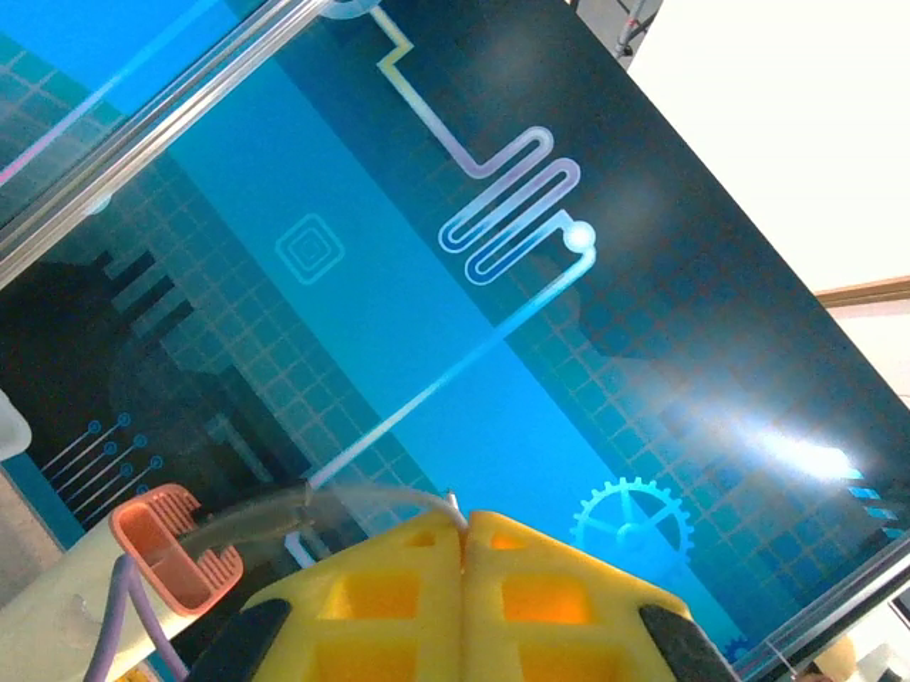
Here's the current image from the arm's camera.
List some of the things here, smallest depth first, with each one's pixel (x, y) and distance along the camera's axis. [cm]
1. white plastic object: [50, 631], 50.4 cm
2. orange plastic part: [148, 527], 54.5 cm
3. white plastic object: [14, 431], 60.9 cm

